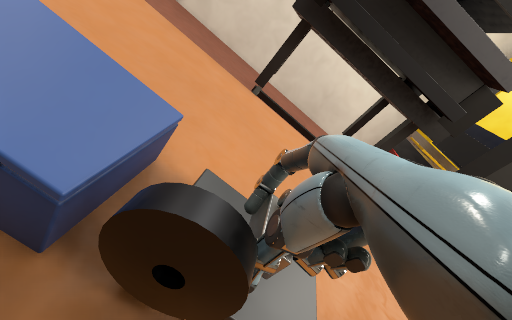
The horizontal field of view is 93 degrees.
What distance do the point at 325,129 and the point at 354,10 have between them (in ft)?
11.128

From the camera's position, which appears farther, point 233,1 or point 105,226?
point 233,1

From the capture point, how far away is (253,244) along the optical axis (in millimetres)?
140

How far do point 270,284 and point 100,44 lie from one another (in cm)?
41.0

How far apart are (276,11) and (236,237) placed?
15.251 ft

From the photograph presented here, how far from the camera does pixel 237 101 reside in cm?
56.5

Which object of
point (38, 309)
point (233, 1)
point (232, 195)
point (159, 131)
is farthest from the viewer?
point (233, 1)

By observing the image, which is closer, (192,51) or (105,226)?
(105,226)

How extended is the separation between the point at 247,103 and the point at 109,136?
0.451m

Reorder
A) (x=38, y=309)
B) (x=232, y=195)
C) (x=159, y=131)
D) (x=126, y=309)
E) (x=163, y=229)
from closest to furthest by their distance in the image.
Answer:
(x=163, y=229), (x=38, y=309), (x=126, y=309), (x=159, y=131), (x=232, y=195)

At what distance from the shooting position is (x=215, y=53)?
11.963 feet

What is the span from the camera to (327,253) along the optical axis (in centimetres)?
14.0

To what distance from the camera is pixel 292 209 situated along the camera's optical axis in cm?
11.8

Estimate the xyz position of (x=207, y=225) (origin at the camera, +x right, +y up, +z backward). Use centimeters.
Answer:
(-2.3, -3.2, -11.7)

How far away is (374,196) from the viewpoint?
78mm

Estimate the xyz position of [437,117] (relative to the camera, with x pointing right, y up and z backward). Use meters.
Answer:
(1.322, 0.310, -1.761)

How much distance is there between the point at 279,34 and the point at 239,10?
78.9cm

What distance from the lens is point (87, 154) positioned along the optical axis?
152 mm

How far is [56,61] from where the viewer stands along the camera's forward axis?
18.7 cm

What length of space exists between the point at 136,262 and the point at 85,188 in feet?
0.187

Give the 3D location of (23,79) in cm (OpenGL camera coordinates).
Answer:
(-15.3, 5.3, -15.9)

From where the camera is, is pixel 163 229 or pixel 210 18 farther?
pixel 210 18

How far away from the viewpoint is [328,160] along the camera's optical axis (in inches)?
4.72
